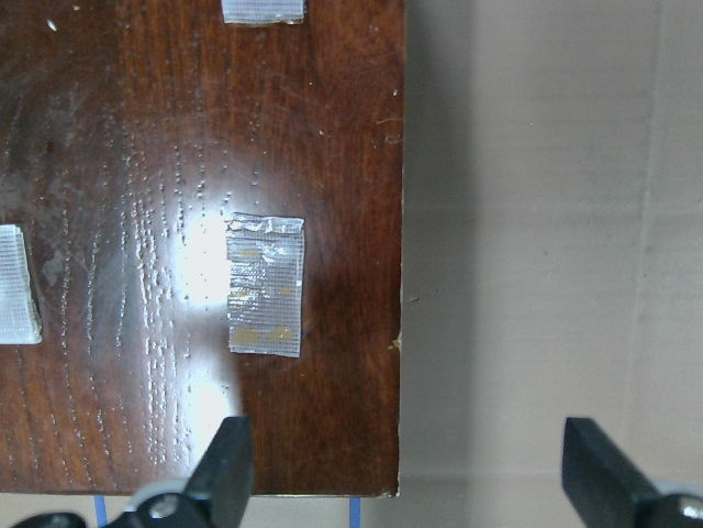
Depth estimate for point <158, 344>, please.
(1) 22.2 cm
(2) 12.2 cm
(1)
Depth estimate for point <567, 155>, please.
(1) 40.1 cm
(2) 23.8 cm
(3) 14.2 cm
(1)
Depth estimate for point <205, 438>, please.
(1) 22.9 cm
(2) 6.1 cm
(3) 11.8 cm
(1)
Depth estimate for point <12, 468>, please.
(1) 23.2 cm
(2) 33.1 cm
(1)
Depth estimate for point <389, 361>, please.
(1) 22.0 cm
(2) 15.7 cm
(1)
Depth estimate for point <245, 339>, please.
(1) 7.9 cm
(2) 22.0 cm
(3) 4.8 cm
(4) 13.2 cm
(2)
